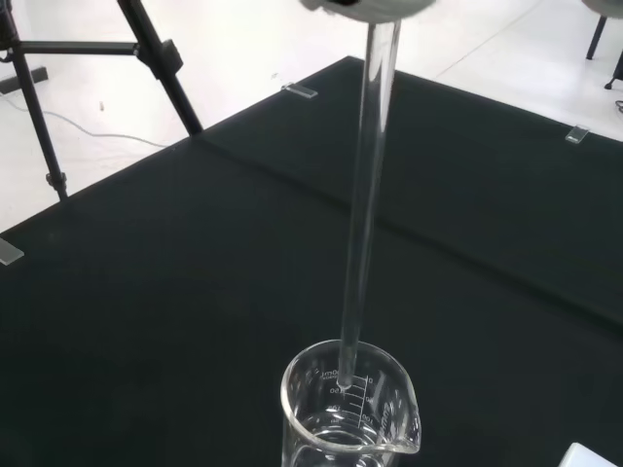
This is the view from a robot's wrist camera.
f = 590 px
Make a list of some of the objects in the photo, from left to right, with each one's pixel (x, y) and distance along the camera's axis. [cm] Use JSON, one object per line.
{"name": "black tripod", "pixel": [164, 59], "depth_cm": 66.5}
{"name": "glass beaker", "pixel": [376, 419], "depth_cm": 34.2}

